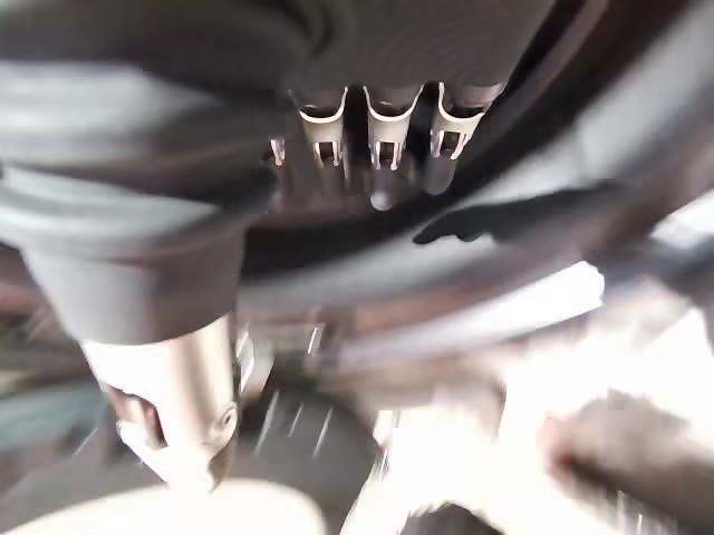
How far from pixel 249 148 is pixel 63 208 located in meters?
0.030

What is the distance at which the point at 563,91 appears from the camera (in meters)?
0.135

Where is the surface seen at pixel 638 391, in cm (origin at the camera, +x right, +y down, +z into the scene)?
(16.0, 5.8, 18.9)

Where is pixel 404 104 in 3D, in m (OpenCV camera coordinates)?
(0.017, -0.049, 0.096)

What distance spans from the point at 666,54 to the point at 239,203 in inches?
6.04

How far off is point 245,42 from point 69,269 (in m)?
0.048

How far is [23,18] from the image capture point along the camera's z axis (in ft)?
0.129

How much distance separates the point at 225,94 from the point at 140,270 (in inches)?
1.34

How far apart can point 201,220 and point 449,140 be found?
8.3 centimetres

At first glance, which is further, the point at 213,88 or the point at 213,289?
the point at 213,289

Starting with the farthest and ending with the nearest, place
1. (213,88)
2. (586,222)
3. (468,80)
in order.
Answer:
(586,222)
(468,80)
(213,88)

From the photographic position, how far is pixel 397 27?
5.7 cm

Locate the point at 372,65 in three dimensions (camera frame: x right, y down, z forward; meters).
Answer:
(0.006, -0.040, 0.065)

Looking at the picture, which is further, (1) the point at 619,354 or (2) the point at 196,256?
(1) the point at 619,354

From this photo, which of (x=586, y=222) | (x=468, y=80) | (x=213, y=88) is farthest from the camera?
(x=586, y=222)

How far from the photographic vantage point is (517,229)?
0.514ft

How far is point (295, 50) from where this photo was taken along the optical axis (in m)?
0.053

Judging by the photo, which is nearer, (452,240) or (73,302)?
(73,302)

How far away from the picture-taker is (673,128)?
0.409 feet

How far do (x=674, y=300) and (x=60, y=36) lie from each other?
9.07 inches

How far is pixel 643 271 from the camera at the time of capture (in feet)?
0.501

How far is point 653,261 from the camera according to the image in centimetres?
15.1

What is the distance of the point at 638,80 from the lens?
0.124 m
